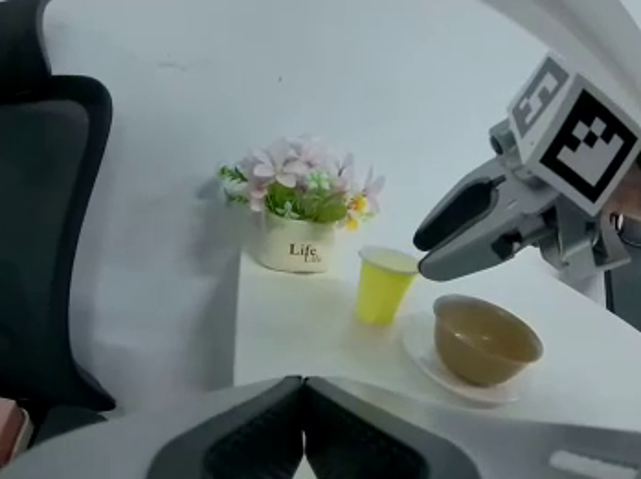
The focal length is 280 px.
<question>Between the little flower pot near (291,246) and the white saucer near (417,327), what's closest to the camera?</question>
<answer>white saucer</answer>
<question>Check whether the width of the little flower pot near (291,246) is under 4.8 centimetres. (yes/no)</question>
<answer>no</answer>
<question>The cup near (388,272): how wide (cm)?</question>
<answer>5</answer>
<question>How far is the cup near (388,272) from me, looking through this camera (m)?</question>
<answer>0.28</answer>
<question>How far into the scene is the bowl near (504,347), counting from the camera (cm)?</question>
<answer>25</answer>
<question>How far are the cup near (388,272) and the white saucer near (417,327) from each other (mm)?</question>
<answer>83</answer>
